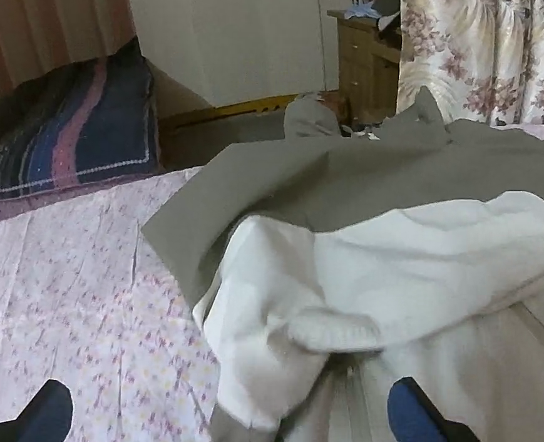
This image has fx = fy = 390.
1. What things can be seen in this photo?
Grey and white fabric, flowered sheet, striped blanket, wooden furniture, floral curtain, gripper tips
2. What is the distance between the camera and the point at (x=240, y=0), in mm?
2172 mm
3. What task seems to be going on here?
The gripper seems to be handling or folding a piece of fabric on a bed.
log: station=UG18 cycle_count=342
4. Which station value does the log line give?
The log line gives the station as UG18.
5. Does the pink flowered cloth at (x=27, y=275) or the wooden cabinet at (x=365, y=50) sit farther from the camera?
the wooden cabinet
6. Which is more close to camera, pixel (x=355, y=381) or pixel (x=49, y=136)?
pixel (x=355, y=381)
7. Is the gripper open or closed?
Open
8. I need to know: is pixel (x=442, y=390) over 90 mm from the camera? Yes or no?
yes
